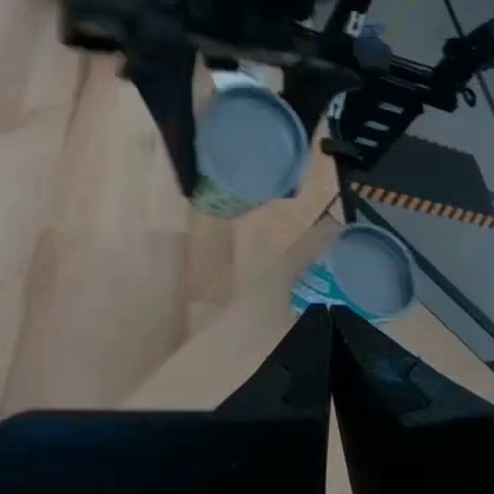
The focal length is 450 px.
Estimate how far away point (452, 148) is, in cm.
239.3
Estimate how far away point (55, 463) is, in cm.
3.6
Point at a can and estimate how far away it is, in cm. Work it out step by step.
Pixel: (360, 276)
Edge pixels: (310, 266), (413, 280)
Span in pixels = √((413 - 310)² + (280 - 266)²) = 104 px
Real span ≈ 7.0 cm
Distance from the camera = focal length × real span / span in pixels = 450 × 7.0 / 104 = 30.3 cm
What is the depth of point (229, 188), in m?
0.241
